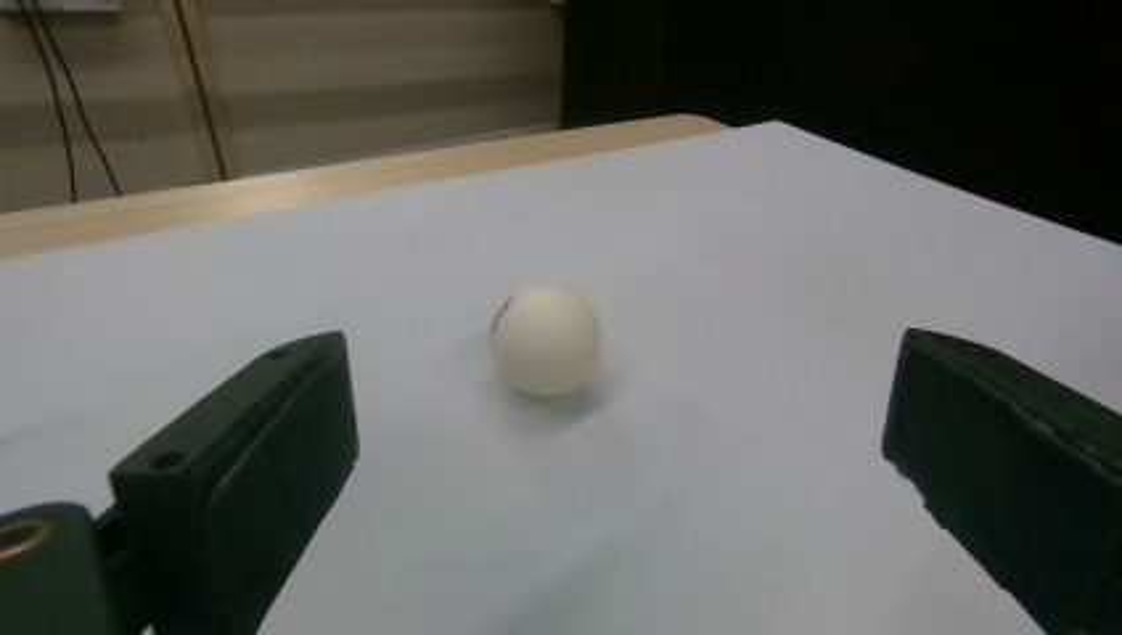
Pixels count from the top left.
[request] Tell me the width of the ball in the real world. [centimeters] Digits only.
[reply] 3.8
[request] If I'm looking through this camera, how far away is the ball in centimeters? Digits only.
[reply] 19.1
